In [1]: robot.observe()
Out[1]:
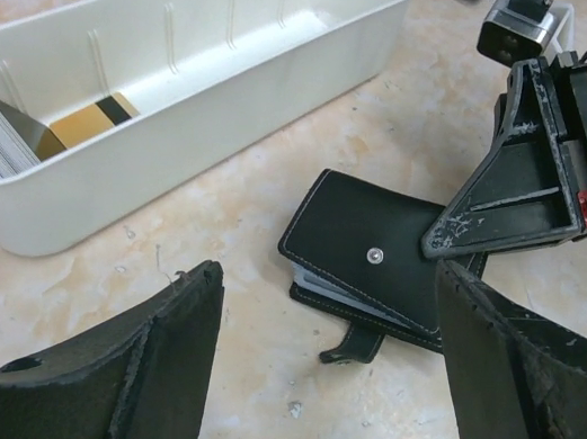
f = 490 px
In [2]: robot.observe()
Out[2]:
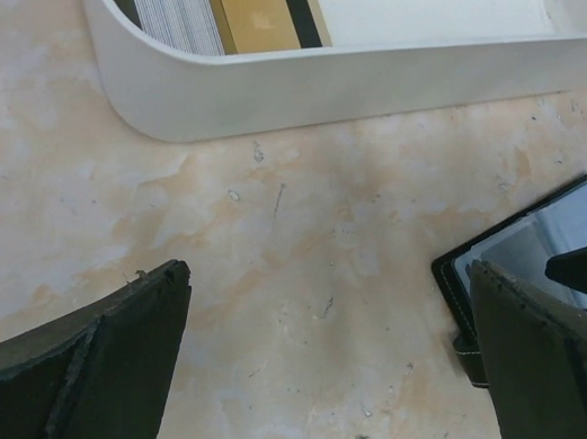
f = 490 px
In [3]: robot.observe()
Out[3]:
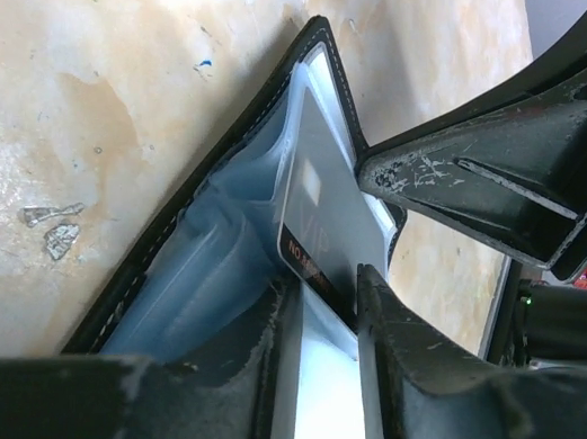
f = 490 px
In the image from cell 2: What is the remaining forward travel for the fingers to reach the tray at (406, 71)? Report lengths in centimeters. The tray at (406, 71): 10.0 cm.
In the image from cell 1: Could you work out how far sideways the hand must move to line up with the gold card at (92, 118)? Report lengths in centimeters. 16.2 cm to the left, roughly.
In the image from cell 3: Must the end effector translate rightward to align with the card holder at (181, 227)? No.
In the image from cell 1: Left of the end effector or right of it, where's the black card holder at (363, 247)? For the black card holder at (363, 247), it's right.
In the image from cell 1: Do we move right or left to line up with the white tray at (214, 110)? Looks like left.
